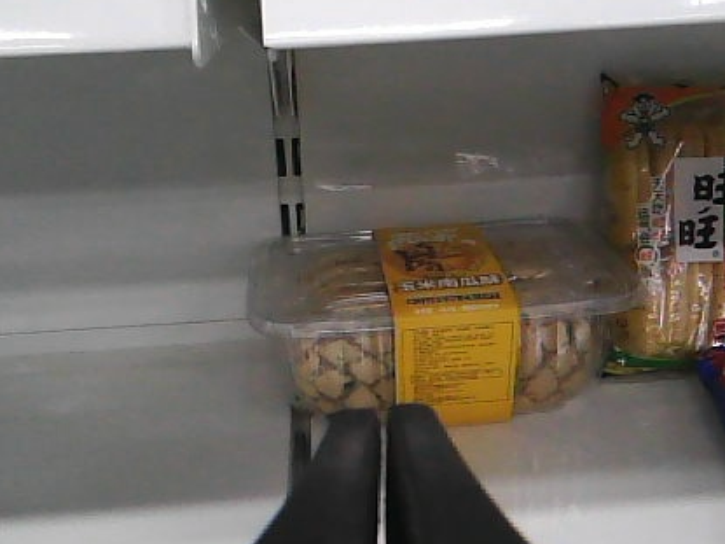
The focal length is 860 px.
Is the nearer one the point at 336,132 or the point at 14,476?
the point at 14,476

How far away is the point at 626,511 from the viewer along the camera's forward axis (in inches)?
18.29

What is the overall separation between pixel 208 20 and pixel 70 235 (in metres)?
0.429

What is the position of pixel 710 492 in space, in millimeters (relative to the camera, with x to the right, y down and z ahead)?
(191, 121, 476)

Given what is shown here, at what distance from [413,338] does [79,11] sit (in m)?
0.301

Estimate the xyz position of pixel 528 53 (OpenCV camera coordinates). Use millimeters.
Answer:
(116, -153, 599)

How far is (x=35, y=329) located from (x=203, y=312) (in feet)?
0.420

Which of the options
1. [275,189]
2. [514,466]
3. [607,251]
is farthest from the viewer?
[275,189]

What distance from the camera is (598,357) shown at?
0.549 m

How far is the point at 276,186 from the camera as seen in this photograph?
63.4cm

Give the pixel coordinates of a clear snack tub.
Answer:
[439,315]

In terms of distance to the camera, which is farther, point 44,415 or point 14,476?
point 44,415

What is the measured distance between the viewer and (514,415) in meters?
0.550

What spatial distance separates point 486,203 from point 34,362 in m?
0.361

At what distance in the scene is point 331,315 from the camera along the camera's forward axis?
1.666ft

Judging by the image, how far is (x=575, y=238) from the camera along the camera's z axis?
597 mm

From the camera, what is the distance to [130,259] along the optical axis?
2.141 feet

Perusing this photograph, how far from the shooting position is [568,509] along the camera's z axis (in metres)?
0.469
